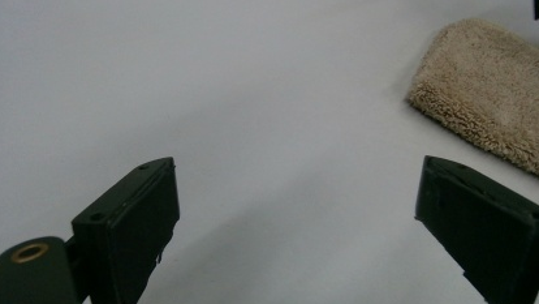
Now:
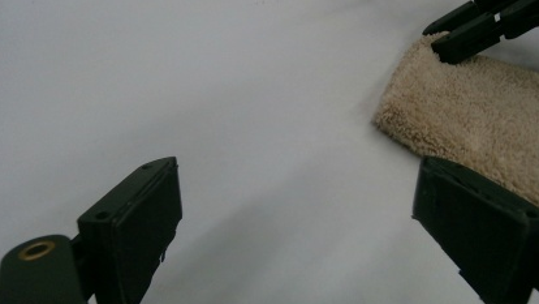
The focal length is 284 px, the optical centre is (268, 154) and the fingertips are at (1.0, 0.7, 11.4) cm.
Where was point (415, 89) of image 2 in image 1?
[447, 69]
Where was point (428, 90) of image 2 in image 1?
[459, 71]
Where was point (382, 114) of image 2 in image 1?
[415, 92]
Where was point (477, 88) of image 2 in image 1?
[504, 71]
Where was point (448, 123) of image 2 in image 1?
[479, 99]
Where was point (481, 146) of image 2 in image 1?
[510, 121]
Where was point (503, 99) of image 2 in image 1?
[530, 81]
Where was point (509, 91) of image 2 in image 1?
[536, 74]
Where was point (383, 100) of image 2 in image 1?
[416, 80]
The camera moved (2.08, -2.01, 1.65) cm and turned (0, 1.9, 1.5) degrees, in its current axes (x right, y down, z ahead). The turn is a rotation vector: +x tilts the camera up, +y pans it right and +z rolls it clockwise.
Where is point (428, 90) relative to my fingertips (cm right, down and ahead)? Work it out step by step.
Match in image 1: (459, 71)
Lens distortion: small
Without the rotation = (459, 71) rotated by (0, -1.9, -1.5) degrees = (443, 68)
Shift in y = 68 - 90 = -22 px
Pixels from centre = 68 - 154 = -86 px
Depth = (focal length * move down - pixels from centre * move ahead) / shift = (284 * (-2.01) - (-86) * 1.65) / (-22) = (-570.84 - (-141.9)) / (-22) = -428.94 / (-22) = 19.5 cm
Right of the camera = (x - centre x) * depth / focal length = (428 - 268) * 19.5 / 284 = 11.0 cm
Down from the camera = (y - centre y) * depth / focal length = (90 - 154) * 19.5 / 284 = -4.4 cm
Offset = (right, down, depth) - fingertips = (11.0, -4.4, 19.5) - (1.0, 0.7, 11.4) = (10.0, -5.1, 8.1) cm
Between the fingers? no
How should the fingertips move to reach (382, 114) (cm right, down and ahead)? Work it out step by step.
Match in image 1: (415, 92)
Lens distortion: small
Without the rotation = (415, 92) rotated by (0, -1.9, -1.5) degrees = (402, 89)
Shift in y = 89 - 114 = -25 px
Pixels from centre = 89 - 154 = -65 px
Depth = (focal length * move down - pixels from centre * move ahead) / shift = (284 * (-2.01) - (-65) * 1.65) / (-25) = (-570.84 - (-107.25)) / (-25) = -463.59 / (-25) = 18.5 cm
Right of the camera = (x - centre x) * depth / focal length = (382 - 268) * 18.5 / 284 = 7.4 cm
Down from the camera = (y - centre y) * depth / focal length = (114 - 154) * 18.5 / 284 = -2.6 cm
Offset = (right, down, depth) - fingertips = (7.4, -2.6, 18.5) - (1.0, 0.7, 11.4) = (6.4, -3.3, 7.1) cm
Between the fingers? no
